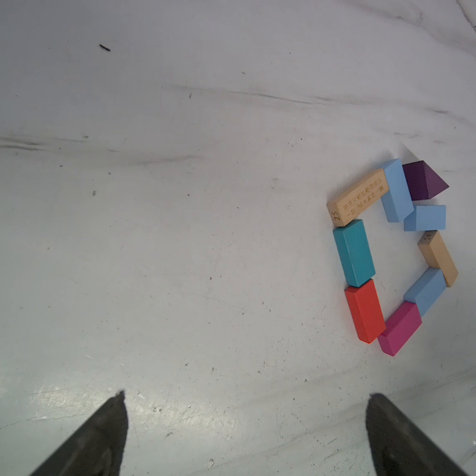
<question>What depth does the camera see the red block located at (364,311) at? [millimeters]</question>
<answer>Roughly 297 millimeters.</answer>
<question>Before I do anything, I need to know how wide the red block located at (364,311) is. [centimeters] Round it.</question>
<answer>Just about 3 centimeters.</answer>
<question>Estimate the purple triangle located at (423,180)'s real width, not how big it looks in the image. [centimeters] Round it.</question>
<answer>I'd say 3 centimeters.</answer>
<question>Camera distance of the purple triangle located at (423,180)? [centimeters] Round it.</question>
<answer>Somewhere near 31 centimeters.</answer>
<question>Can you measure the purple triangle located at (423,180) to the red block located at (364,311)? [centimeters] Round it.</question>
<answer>Close to 15 centimeters.</answer>
